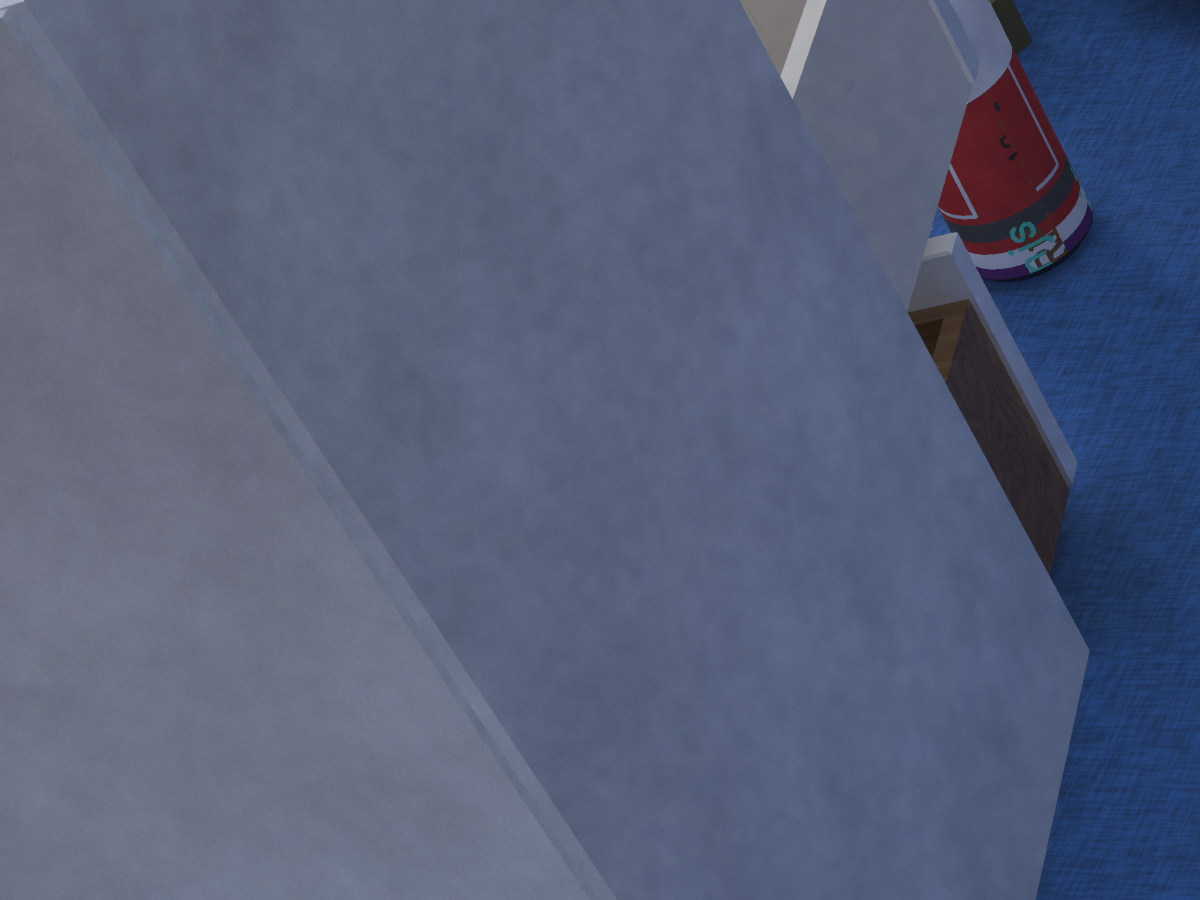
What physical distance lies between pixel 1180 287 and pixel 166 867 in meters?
0.57

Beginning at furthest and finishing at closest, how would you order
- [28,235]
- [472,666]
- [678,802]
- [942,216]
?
[942,216]
[678,802]
[472,666]
[28,235]

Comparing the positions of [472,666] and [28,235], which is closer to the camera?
[28,235]

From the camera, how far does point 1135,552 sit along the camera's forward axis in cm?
138.2

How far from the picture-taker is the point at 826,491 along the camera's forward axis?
1.19m

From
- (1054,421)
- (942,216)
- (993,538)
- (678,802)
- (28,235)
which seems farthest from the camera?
(942,216)

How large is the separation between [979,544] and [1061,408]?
19.1 cm

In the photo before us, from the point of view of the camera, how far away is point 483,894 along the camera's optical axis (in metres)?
1.04

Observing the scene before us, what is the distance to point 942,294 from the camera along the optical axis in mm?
1364

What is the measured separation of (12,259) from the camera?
92.4 cm

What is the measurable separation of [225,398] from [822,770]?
0.934 ft

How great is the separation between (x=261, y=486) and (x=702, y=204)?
0.797ft

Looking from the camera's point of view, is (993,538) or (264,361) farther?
(993,538)

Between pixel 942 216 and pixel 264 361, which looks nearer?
pixel 264 361

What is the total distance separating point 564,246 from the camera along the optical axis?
1.07m

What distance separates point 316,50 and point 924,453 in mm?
345

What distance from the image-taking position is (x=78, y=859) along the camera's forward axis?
3.509ft

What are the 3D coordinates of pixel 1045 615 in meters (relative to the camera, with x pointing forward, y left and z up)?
(1.325, -0.149, -0.055)

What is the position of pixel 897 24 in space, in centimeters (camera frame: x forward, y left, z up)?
(135.3, -10.2, 14.5)

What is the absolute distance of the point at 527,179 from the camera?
106.4 cm

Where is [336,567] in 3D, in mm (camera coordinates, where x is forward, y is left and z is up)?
(968, 64, -29)

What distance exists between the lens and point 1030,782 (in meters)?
1.29

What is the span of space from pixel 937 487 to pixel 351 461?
1.151ft
